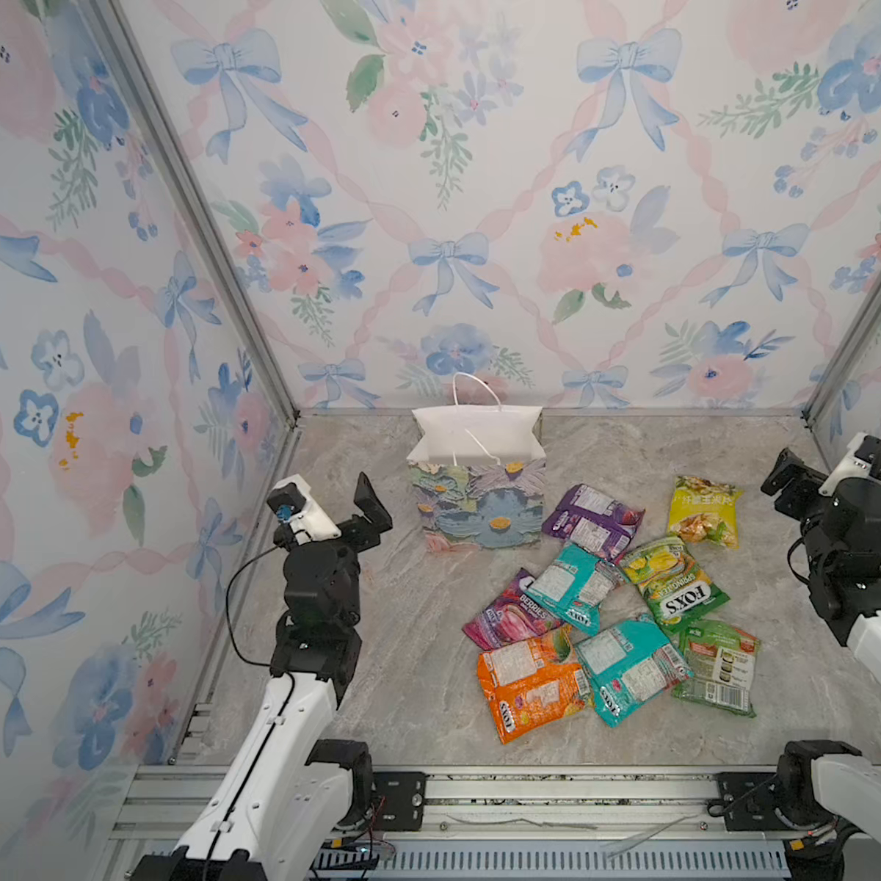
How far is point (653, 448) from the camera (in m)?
1.175
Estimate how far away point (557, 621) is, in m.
0.896
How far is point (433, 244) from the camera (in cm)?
97.2
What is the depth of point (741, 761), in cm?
79.4
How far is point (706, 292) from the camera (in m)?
1.044
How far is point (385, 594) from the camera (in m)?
0.960
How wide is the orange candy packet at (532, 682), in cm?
15.1
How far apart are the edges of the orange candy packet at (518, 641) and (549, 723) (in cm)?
12.4
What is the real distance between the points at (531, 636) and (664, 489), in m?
0.419
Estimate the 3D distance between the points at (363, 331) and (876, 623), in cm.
97.6
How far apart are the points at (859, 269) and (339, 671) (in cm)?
108.2
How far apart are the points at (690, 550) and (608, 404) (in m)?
0.409
